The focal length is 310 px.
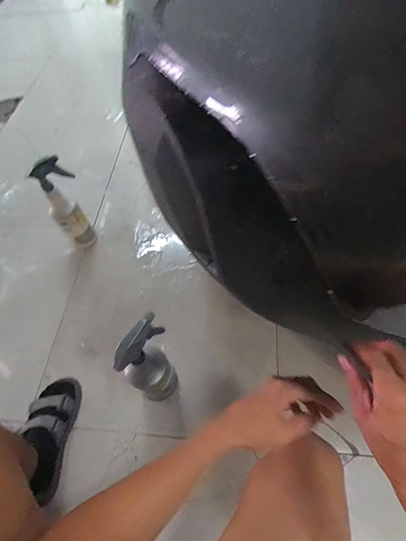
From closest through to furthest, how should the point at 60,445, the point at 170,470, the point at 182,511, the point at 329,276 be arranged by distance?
the point at 170,470 → the point at 329,276 → the point at 182,511 → the point at 60,445

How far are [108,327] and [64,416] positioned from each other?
0.245 meters

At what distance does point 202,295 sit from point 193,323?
0.086 meters

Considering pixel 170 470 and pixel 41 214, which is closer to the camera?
pixel 170 470

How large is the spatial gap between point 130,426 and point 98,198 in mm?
785

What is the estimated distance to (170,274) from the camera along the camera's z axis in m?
0.966

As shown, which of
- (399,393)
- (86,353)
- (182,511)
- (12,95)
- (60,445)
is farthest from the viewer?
(12,95)

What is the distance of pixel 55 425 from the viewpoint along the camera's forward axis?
689mm

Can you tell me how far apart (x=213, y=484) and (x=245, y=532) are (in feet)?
0.863

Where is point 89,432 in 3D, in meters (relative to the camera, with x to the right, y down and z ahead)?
(-0.276, 0.393, 0.755)

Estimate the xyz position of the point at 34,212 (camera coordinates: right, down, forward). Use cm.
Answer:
(-54.4, -18.8, 100.3)

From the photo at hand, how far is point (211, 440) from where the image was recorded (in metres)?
0.326

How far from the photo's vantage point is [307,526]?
0.379 m

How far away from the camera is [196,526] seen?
2.052 ft

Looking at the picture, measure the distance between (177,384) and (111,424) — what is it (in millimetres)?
184

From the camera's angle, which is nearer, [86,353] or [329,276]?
[329,276]

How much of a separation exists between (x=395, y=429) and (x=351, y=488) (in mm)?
527

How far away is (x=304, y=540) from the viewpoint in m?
0.372

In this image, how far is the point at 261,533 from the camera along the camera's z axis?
1.292 ft

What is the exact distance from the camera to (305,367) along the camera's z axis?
762mm

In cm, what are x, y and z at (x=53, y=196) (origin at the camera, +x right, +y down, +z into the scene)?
(-42.9, -21.2, 89.5)

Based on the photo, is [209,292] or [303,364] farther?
[209,292]

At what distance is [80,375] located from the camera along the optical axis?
82.2cm
